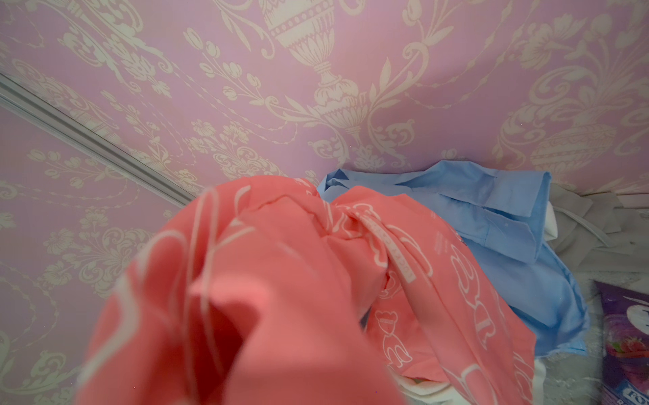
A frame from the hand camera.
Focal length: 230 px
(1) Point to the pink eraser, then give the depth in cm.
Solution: I can't find the pink eraser in this picture.
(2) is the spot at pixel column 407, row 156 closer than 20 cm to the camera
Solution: No.
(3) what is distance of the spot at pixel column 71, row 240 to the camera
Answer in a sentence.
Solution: The spot at pixel column 71, row 240 sits about 50.7 cm away.
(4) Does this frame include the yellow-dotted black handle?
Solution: No.
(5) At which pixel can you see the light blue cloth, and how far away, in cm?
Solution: column 492, row 217, 29.3 cm
